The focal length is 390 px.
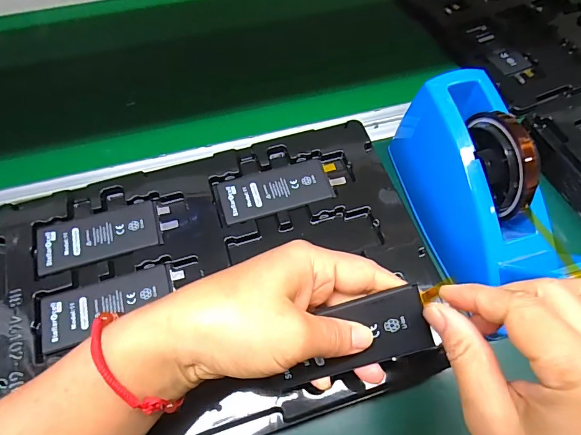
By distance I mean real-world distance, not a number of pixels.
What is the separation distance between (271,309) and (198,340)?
0.119ft

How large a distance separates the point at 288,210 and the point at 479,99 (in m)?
0.193

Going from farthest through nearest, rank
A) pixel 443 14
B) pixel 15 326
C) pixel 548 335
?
pixel 443 14
pixel 15 326
pixel 548 335

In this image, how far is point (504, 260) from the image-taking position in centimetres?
30.8

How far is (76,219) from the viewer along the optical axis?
32.7cm

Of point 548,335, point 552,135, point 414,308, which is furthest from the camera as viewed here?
point 552,135

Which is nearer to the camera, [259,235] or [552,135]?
[259,235]

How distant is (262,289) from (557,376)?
0.419ft

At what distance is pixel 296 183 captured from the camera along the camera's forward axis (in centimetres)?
34.5

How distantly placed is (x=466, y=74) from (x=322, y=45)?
271mm

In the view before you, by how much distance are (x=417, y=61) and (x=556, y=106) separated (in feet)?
0.599

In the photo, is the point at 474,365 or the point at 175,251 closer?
the point at 474,365

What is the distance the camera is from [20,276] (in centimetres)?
30.3

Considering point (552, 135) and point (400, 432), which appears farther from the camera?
point (552, 135)

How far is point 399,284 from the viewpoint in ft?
0.713

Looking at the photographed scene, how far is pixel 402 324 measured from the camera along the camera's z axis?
221mm

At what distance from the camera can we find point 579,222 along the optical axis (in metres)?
0.383

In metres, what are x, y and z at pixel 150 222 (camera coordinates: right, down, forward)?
(-0.118, 0.004, 0.328)

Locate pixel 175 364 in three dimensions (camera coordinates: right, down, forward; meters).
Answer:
(-0.055, 0.070, 0.185)

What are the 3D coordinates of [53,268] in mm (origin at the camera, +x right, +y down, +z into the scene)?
(-188, 41, 309)

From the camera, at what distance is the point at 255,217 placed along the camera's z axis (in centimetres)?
32.7

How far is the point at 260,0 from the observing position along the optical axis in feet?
1.740

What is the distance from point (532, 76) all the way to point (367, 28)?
0.219m
